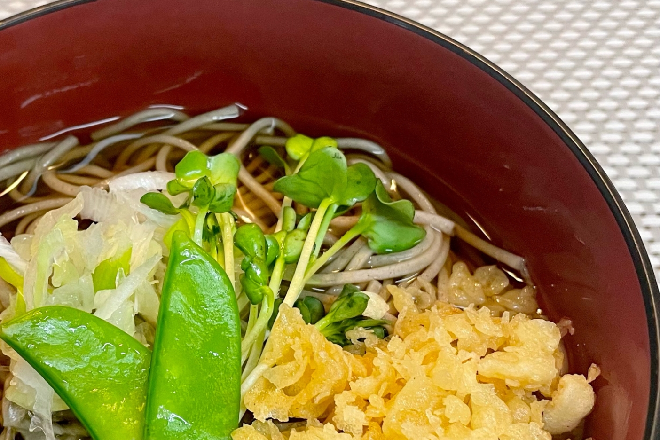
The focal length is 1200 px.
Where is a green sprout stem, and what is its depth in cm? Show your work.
Position in the image: (305, 255)
Endpoints: (287, 306), (326, 197)
Size in pixels = sqrt((326 - 287)**2 + (306 - 197)**2) = 116 px
Physical size ~ 2.2 cm
Depth = focal length * physical size / size in pixels = 1200 * 2.2 / 116 = 22.8 cm
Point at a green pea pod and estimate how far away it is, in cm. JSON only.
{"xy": [189, 425], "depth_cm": 20.4}
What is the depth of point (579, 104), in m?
0.278
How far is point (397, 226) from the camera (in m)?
0.235
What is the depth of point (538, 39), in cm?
29.0
